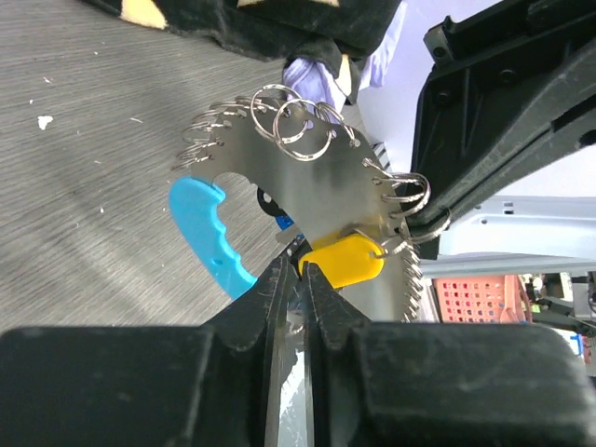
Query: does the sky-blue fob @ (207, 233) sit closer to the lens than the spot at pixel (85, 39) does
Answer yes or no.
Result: yes
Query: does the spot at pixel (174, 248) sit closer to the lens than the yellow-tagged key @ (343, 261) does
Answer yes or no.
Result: no
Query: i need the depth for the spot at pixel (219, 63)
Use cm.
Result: 36.1cm
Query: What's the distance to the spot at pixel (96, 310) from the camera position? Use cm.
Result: 23.4cm
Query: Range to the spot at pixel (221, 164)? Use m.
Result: 0.145m
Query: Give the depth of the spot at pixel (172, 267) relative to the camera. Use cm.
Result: 28.6cm
